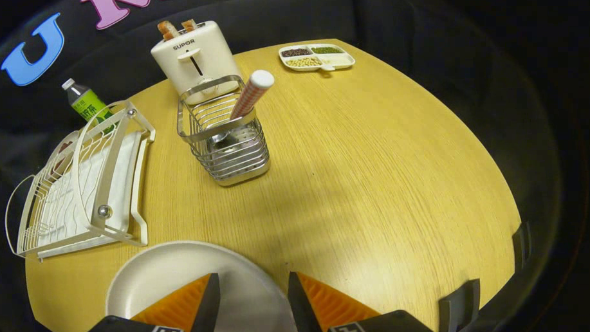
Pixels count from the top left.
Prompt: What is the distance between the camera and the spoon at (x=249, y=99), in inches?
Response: 5.2

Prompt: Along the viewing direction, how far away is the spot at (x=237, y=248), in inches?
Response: 7.4

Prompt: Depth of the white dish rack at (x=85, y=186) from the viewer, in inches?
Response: 9.7

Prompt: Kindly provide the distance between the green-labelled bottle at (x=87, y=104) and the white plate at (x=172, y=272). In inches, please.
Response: 16.5

